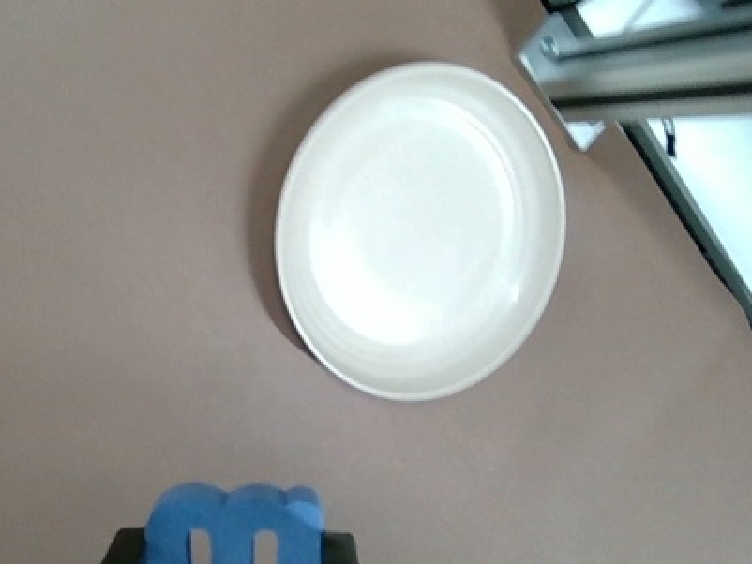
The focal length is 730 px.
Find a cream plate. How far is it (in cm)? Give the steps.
Position in the image: (422, 229)
Edge pixels: (420, 62), (420, 400)
Span in pixels = 400 - 62 = 338 px
Real span ~ 20.2 cm
Depth = focal length * real span / span in pixels = 730 * 20.2 / 338 = 43.6 cm
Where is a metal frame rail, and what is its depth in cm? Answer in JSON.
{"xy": [707, 60], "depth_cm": 32.2}
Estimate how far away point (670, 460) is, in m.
0.588
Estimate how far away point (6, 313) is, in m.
0.381
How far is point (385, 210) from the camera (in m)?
0.437
